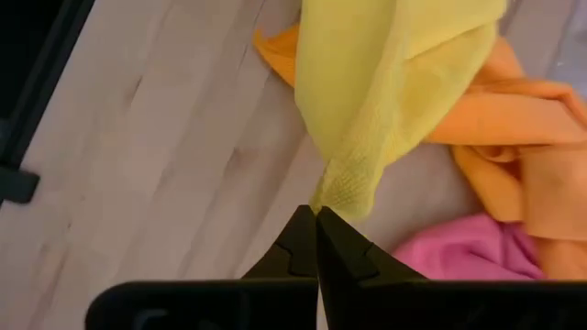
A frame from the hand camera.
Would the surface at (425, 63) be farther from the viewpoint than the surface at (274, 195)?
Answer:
no
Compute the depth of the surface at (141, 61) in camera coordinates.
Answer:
The surface at (141, 61) sits about 244 mm away.
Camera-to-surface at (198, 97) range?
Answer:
252 mm or so.
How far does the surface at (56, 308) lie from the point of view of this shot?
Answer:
Its depth is about 250 mm.
